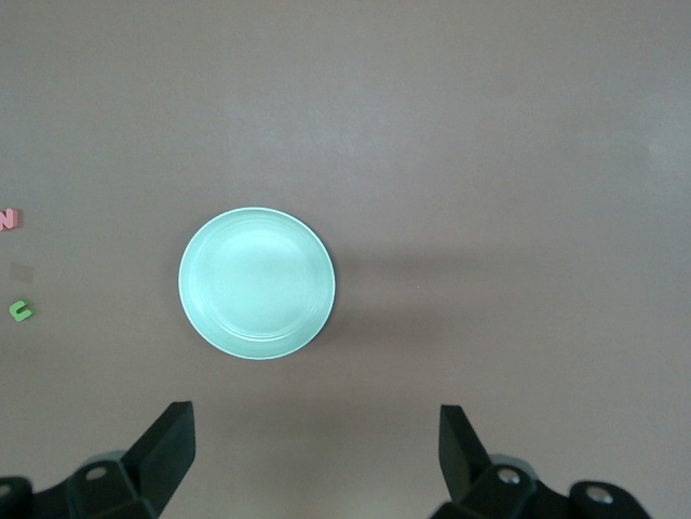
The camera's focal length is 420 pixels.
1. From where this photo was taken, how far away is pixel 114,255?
21.5 inches
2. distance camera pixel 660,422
23.5 inches
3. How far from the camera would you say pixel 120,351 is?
22.4 inches
